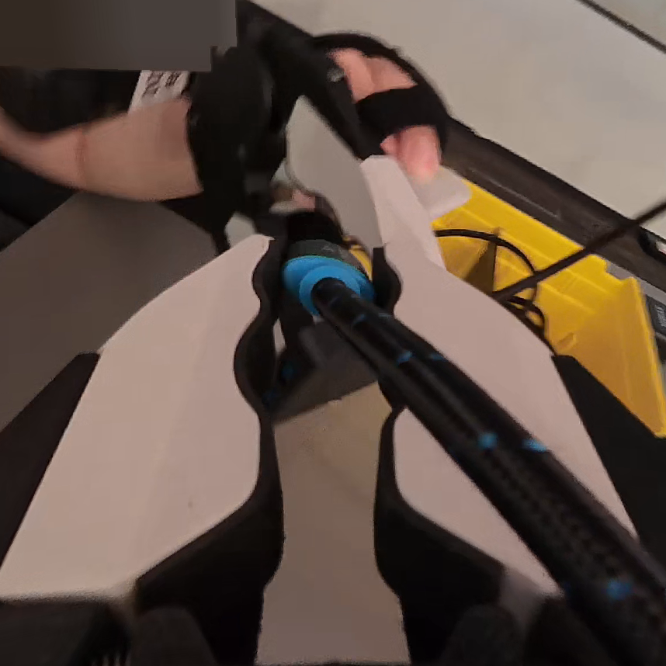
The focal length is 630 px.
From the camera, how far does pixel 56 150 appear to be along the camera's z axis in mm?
459

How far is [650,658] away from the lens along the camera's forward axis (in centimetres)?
6.0

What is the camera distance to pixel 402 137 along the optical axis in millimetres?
228

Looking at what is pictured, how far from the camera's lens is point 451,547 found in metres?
0.070

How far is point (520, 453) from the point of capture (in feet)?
0.246

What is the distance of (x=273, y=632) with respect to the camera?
355 mm

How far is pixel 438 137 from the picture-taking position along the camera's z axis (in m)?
0.236

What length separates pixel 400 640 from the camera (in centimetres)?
38.3

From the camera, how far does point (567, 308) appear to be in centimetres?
64.4
